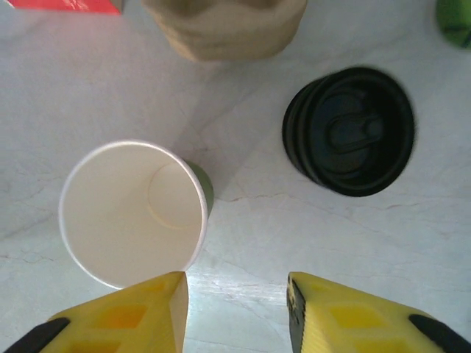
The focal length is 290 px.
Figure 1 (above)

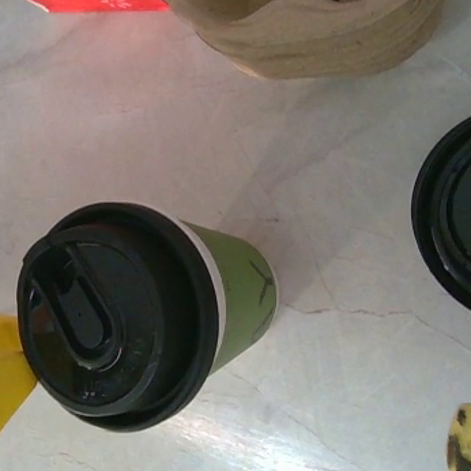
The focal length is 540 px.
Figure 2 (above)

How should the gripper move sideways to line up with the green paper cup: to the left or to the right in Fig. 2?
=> Left
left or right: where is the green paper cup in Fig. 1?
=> Right
